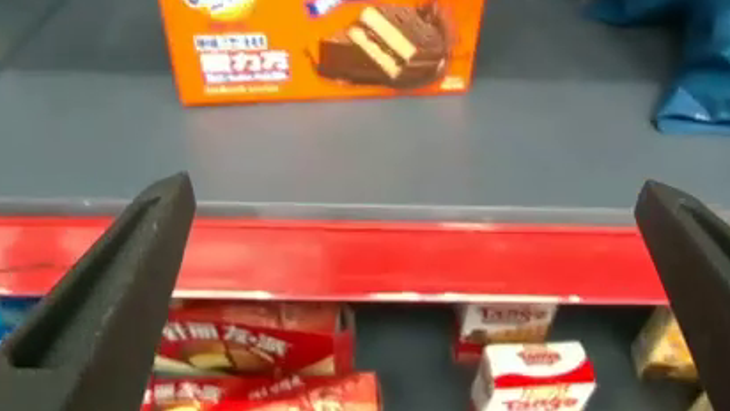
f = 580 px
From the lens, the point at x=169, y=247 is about 10.9 cm away.
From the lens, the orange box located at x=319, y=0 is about 32.4 cm away.
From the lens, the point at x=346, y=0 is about 32.7 cm away.
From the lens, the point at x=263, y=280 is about 29.5 cm away.
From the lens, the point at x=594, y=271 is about 29.4 cm away.
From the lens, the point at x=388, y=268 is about 29.3 cm away.
